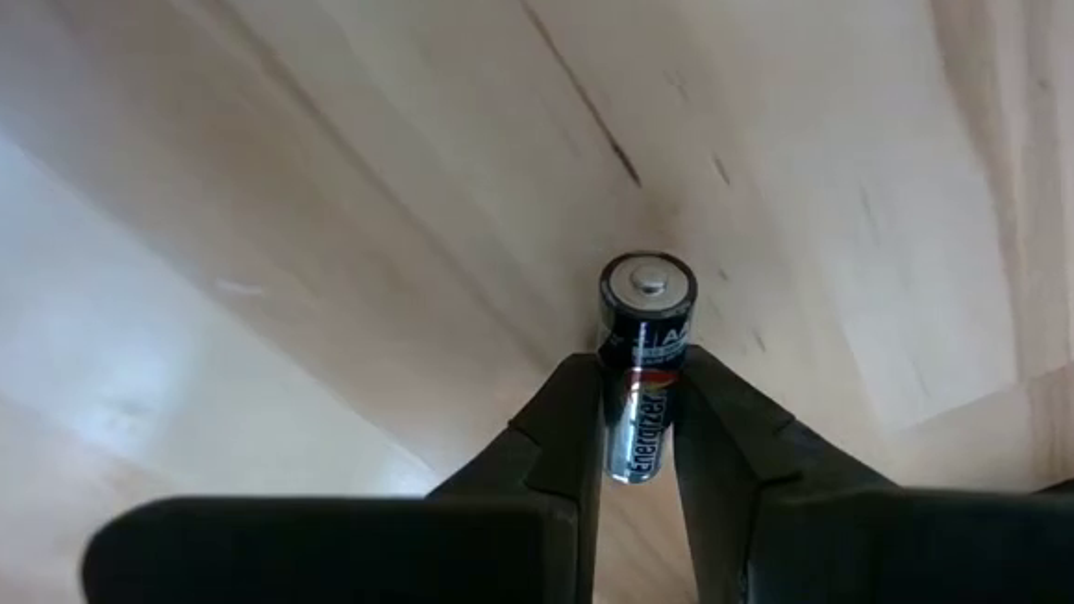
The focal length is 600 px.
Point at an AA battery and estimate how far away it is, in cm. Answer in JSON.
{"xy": [641, 362], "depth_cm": 8.9}
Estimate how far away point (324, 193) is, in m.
0.083
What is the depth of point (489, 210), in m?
0.088
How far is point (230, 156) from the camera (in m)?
0.078
